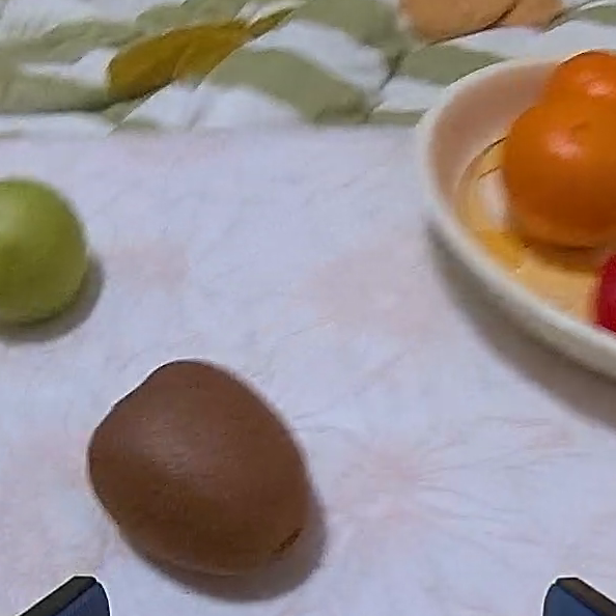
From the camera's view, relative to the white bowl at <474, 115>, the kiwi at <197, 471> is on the left.
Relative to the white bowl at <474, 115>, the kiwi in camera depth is closer.
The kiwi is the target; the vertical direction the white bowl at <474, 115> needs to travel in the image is down.
